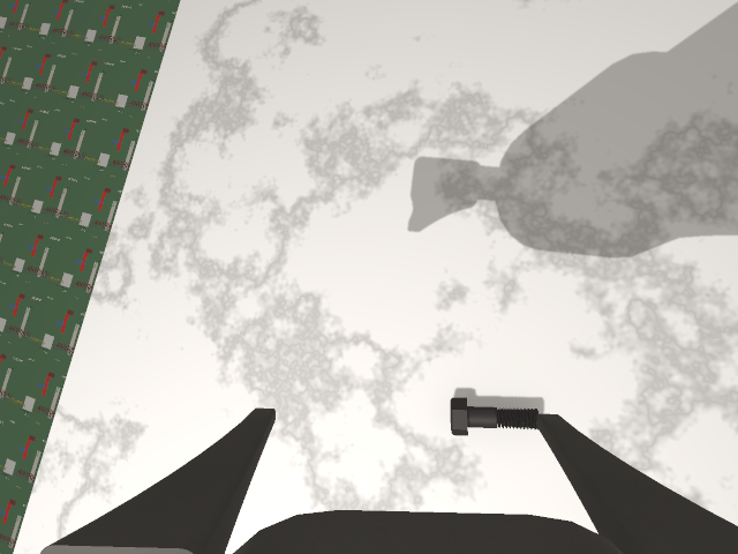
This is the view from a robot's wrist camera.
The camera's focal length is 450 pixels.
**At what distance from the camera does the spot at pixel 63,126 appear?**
149.4 centimetres

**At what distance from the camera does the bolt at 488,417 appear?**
25.3 centimetres

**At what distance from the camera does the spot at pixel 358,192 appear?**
30.0 centimetres

